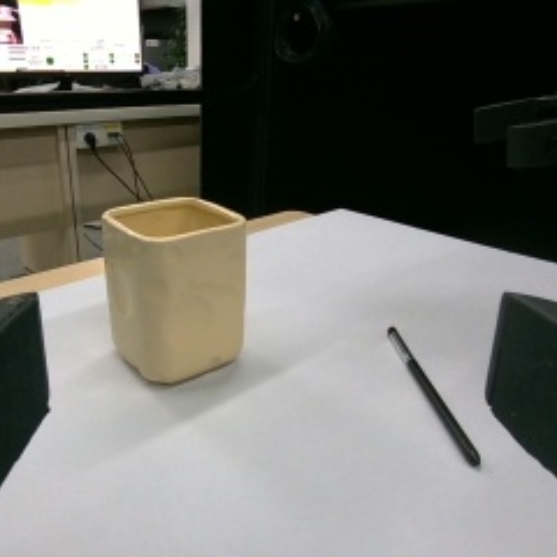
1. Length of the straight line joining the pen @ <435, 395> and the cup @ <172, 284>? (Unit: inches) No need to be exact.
Around 7 in.
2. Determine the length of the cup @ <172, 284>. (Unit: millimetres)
Around 137 mm.
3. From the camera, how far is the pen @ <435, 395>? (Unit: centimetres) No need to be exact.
Around 33 cm.
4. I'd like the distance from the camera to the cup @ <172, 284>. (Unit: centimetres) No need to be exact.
Around 31 cm.
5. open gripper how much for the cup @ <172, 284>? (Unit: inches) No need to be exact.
Around 4 in.
